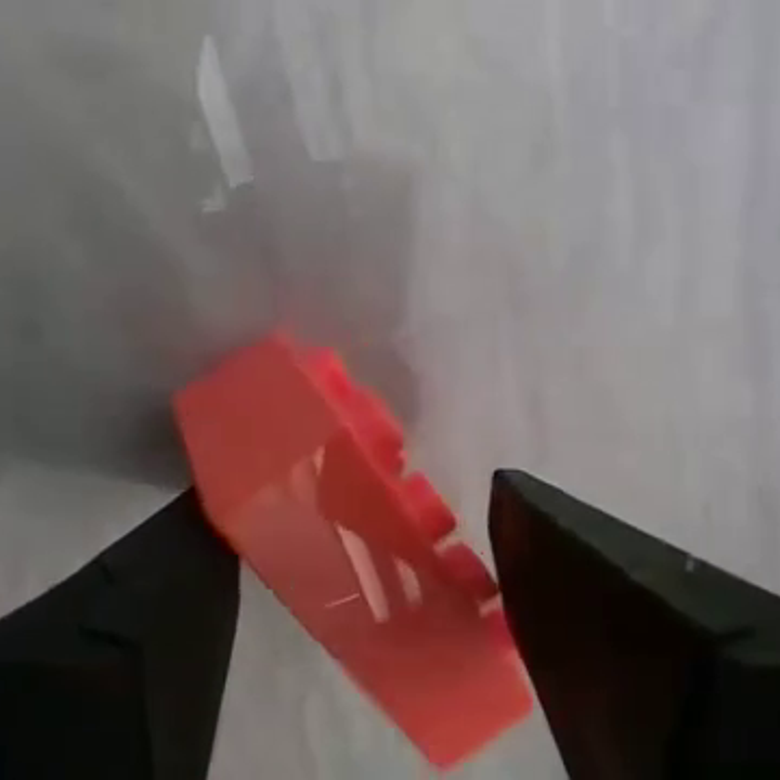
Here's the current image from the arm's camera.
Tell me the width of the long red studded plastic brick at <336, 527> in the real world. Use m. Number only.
0.023
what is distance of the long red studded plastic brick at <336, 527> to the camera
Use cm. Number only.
8.2
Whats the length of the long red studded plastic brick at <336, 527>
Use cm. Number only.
6.4
